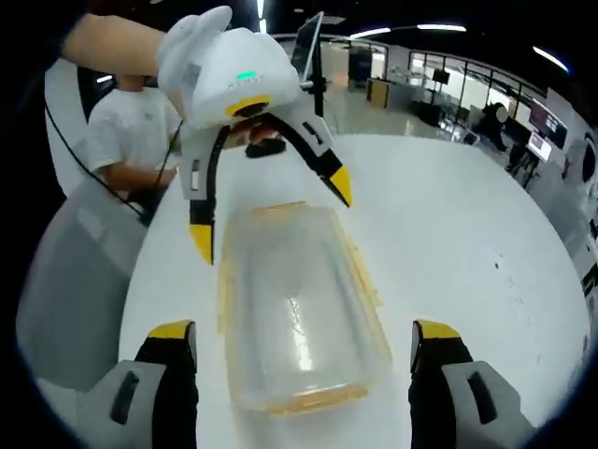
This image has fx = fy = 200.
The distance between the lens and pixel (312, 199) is thirty-two centimetres.
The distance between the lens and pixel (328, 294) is twenty-one centimetres.
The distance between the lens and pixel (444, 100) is two hundred fifty-six centimetres.
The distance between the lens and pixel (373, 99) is three hundred thirty-two centimetres.
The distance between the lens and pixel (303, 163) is forty-one centimetres.
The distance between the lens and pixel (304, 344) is seventeen centimetres.
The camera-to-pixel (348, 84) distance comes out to three hundred sixty-four centimetres.
